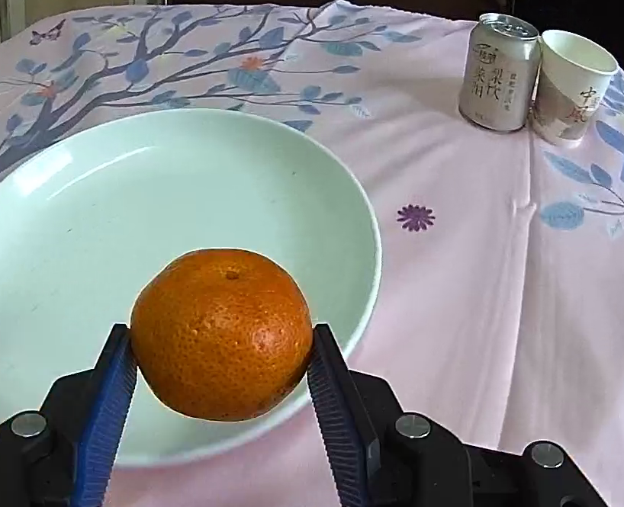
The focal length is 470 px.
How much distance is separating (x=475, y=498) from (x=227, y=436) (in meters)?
0.127

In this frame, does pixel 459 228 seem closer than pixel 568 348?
No

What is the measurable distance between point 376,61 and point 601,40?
780 millimetres

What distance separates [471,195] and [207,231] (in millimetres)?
186

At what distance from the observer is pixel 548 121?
35.9cm

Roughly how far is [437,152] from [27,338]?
31.6 centimetres

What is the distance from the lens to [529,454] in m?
0.073

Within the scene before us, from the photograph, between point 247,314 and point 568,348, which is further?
point 568,348

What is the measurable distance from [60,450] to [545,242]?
0.304 meters

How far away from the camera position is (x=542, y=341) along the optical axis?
241mm

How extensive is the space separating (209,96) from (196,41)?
12.8 cm

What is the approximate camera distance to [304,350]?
108mm

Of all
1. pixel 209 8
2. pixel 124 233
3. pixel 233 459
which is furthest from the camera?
pixel 209 8

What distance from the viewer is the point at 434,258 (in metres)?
0.286

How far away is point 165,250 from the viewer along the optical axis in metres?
0.276

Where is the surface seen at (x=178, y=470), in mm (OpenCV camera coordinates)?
(-57, 102, 196)

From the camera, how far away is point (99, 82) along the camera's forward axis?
0.421 m

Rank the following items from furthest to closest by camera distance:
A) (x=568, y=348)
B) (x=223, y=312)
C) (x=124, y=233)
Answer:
(x=124, y=233), (x=568, y=348), (x=223, y=312)

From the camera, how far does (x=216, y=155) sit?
323 millimetres

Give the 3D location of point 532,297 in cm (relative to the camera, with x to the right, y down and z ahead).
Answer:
(13.4, 2.8, 26.3)

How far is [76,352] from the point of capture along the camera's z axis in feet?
0.741

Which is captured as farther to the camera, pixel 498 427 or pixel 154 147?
pixel 154 147

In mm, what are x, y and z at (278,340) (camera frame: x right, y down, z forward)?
(-7, 19, 101)
